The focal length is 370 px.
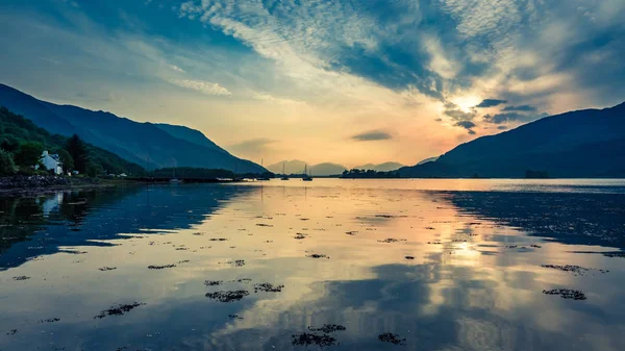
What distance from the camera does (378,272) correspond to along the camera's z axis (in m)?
23.8

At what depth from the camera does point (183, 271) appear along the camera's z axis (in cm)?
2341

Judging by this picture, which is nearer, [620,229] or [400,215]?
[620,229]

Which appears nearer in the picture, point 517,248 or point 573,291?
point 573,291

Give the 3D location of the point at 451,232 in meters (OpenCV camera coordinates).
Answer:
(15.76, 6.49, 41.62)

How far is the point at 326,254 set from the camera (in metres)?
29.2

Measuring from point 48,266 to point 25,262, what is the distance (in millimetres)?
2118

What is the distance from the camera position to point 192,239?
35812 millimetres

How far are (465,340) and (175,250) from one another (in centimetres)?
2350

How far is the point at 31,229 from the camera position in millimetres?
39094

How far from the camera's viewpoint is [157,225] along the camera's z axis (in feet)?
149

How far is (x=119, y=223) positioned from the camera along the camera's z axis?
46.4 m

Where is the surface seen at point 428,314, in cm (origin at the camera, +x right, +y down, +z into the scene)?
(519, 619, 1642)

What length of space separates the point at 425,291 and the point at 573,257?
17108mm

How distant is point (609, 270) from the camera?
24.8 meters

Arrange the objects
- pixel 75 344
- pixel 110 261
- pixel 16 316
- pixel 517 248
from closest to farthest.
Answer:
pixel 75 344, pixel 16 316, pixel 110 261, pixel 517 248

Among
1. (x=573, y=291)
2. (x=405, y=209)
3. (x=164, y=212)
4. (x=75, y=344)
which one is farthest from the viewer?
(x=405, y=209)

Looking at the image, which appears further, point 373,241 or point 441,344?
point 373,241

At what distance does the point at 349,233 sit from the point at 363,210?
29104 mm

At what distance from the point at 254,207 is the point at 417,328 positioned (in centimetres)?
6160

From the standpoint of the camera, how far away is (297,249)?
31344 mm

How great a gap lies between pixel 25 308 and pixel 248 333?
10.6 m

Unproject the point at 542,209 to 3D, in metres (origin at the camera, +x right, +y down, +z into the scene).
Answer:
(43.93, 6.58, 70.25)
